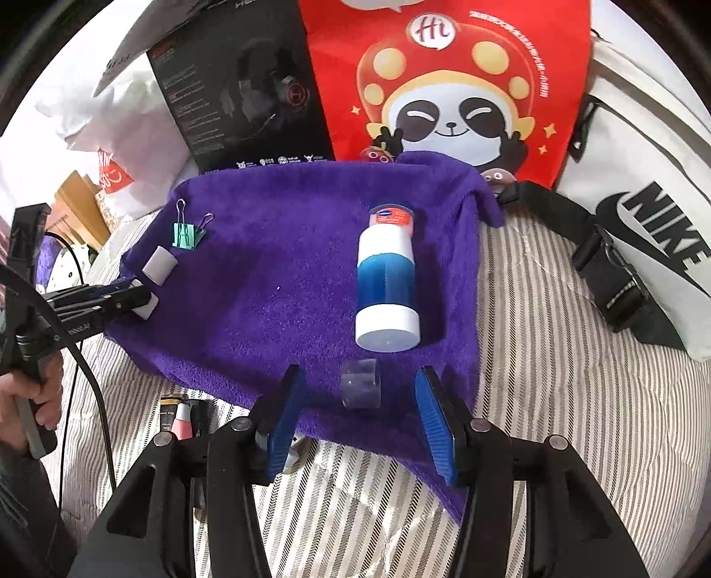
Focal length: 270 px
Teleop here, how wide is the white cap at column 386, row 328 so I can set the jaws? Tell me briefly.

I'd say 3.4 cm.

